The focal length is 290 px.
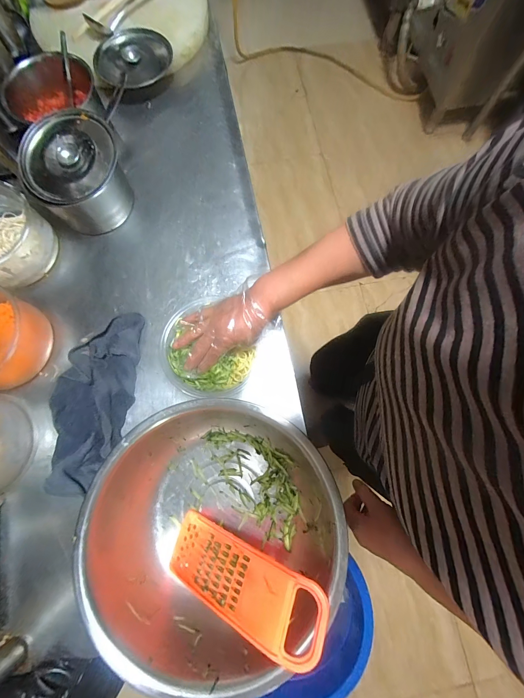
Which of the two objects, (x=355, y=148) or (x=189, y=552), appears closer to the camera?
(x=189, y=552)

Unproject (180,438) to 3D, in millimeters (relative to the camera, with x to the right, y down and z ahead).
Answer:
(-137, 150, 480)

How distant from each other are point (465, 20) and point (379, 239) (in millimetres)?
2042

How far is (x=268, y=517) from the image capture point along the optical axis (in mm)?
468

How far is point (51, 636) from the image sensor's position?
45.4 cm

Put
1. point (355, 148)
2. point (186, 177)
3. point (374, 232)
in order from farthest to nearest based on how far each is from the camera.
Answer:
point (355, 148) > point (186, 177) > point (374, 232)

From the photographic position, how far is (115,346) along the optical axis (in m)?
0.521

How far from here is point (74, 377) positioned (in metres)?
0.499

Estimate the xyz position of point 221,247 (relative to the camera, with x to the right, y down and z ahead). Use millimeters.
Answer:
(-81, -205, 580)

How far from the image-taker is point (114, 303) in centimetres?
56.0

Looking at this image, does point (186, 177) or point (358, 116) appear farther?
point (358, 116)

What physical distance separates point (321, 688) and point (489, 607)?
85.3 centimetres

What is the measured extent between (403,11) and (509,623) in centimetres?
273.6

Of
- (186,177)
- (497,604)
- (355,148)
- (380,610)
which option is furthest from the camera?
(355,148)

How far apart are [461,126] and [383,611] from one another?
2646mm

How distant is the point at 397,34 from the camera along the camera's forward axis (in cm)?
181.7

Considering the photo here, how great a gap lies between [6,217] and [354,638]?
1269 mm

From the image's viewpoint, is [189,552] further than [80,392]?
No

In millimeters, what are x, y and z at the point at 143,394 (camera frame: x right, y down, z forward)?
(-213, 82, 513)

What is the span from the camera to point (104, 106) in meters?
0.654

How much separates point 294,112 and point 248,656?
242.2cm

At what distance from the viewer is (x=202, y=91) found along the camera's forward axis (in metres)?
0.694

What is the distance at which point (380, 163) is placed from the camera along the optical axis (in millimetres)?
1868
